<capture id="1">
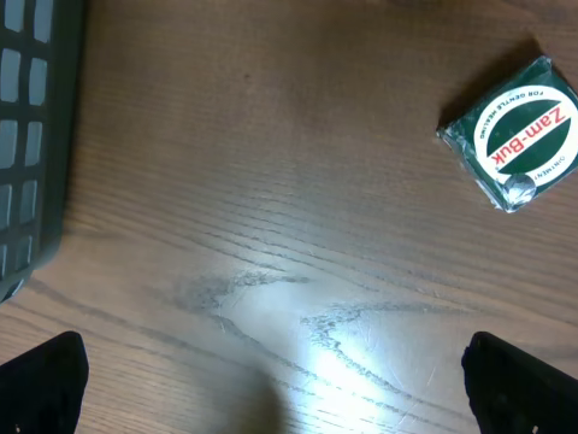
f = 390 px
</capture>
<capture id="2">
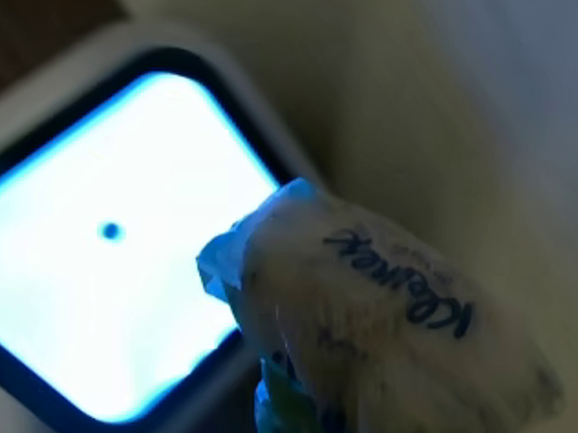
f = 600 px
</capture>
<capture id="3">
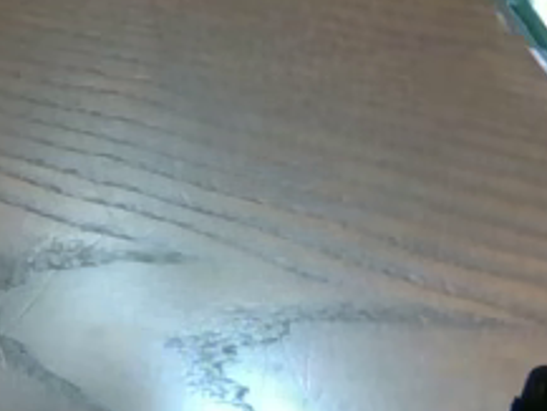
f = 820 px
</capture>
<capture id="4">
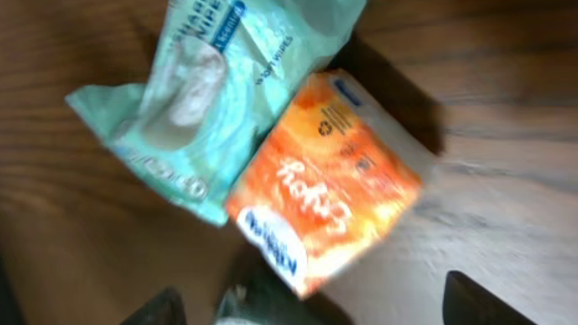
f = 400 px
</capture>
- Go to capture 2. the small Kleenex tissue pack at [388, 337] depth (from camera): 0.08 metres.
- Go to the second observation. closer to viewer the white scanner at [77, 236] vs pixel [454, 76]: The white scanner at [77, 236].
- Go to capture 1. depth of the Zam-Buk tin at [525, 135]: 0.22 metres.
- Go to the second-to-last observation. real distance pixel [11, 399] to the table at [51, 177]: 0.08 metres.
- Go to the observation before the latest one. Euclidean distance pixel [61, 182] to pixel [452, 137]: 0.13 metres.
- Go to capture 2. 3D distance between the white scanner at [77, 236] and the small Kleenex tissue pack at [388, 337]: 0.09 metres.
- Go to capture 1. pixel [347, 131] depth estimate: 0.26 metres.
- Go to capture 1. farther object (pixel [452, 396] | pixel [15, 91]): Pixel [452, 396].
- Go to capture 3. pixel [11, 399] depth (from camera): 0.29 metres.
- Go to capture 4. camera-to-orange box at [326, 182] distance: 0.13 metres.
